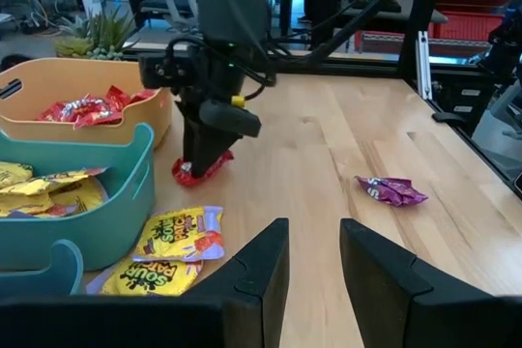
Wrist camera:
Input: If someone viewed this photo upside down, would the yellow candy packet @ (163, 278) look lower than the purple packet @ (391, 189) to them?
Output: no
Input: A horizontal scan of the image sees the purple packet @ (391, 189) before the yellow candy packet @ (163, 278). At which edge, left or right, does the scan finish?
Output: left
Input: Were the photo printed and hung upside down on a wall, which of the purple packet @ (391, 189) or the yellow candy packet @ (163, 278) would be seen nearer the ceiling?
Output: the yellow candy packet
Input: If a detector's box for the yellow candy packet @ (163, 278) landed squarely on the purple packet @ (391, 189), is the box displaced to the right or left of where it belongs?
Output: right
